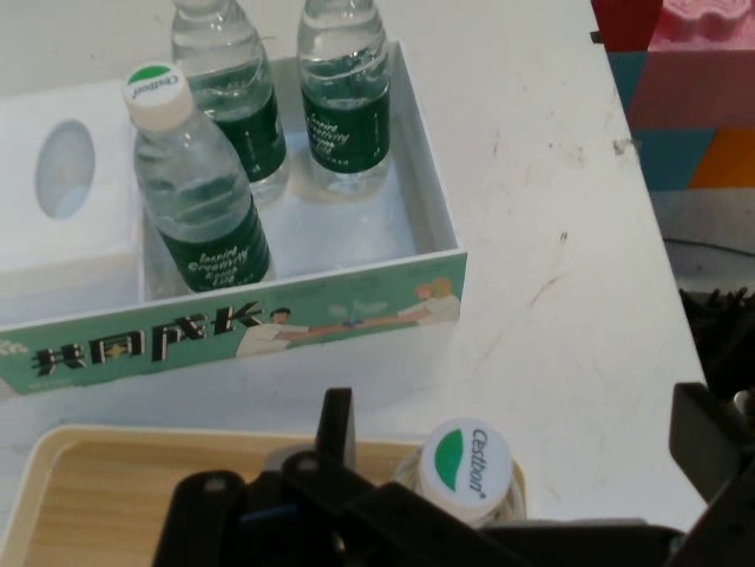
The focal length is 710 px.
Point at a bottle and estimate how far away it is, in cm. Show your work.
Location: (342, 34)
Edges: (303, 99), (388, 93)
Apparent size = √((388 − 303)² + (99 − 93)²) = 85 px
Physical size ≈ 5.6 cm
Depth = focal length × physical size ÷ apparent size = 710 × 5.6 ÷ 85 = 46.8 cm
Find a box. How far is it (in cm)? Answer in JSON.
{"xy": [326, 235], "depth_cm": 53.1}
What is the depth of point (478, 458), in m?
0.25
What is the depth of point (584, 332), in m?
0.48
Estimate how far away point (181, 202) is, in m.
0.39
